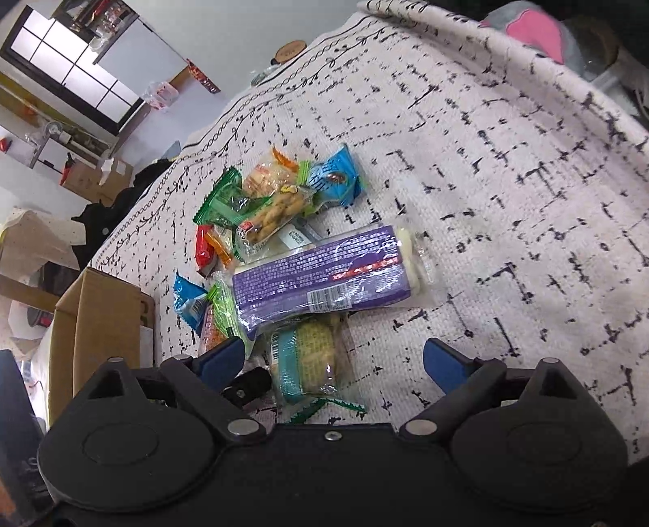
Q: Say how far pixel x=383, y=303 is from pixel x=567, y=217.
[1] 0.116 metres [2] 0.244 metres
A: 1
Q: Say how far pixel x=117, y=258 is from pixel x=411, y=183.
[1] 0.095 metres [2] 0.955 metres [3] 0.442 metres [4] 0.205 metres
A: 3
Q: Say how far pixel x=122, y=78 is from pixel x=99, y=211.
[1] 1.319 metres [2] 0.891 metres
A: 1
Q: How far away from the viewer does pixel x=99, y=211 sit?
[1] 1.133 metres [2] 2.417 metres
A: 1
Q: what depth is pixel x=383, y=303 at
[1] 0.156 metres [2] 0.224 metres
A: 1
